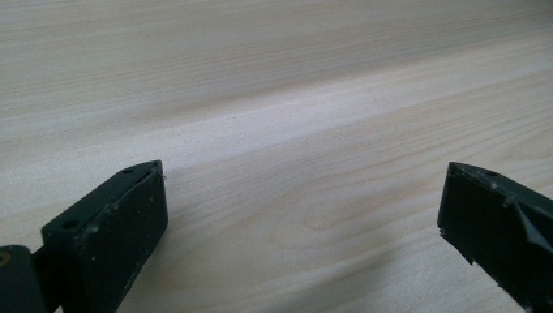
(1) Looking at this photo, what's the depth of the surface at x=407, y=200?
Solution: approx. 0.12 m
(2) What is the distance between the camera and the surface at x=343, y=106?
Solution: approx. 0.14 m
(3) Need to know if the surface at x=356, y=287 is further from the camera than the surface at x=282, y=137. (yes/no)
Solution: no
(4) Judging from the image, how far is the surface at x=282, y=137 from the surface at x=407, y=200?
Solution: approx. 0.06 m
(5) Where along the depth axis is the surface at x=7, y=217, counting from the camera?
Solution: approx. 0.10 m
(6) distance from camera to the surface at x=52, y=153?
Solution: approx. 0.11 m
